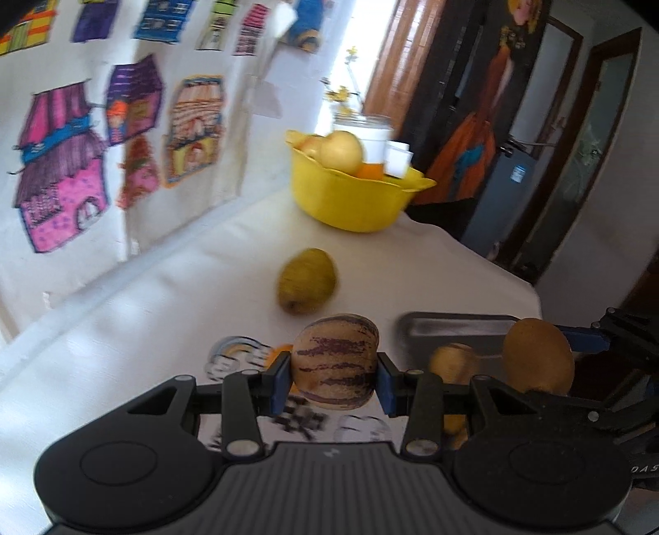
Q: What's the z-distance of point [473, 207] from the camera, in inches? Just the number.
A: 52.0
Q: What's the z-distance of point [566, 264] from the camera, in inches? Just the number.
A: 46.0
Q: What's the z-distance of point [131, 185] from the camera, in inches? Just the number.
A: 7.7
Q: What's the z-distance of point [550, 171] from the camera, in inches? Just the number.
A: 67.2
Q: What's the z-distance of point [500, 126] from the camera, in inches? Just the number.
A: 38.2
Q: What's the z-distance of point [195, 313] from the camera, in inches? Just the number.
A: 9.7
